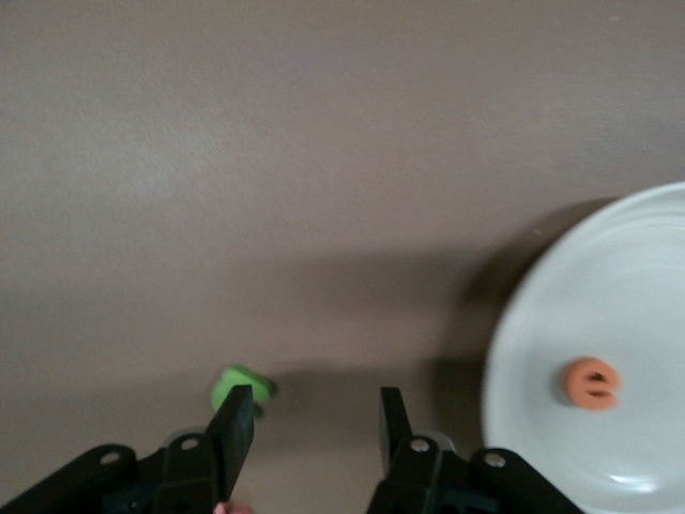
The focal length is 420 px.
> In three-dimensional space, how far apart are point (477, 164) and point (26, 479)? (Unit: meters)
0.273
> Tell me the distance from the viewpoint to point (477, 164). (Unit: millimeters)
201
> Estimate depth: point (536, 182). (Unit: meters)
0.203
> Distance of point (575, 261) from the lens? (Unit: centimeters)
19.8
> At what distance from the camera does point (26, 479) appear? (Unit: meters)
0.205
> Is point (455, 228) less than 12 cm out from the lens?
Nope
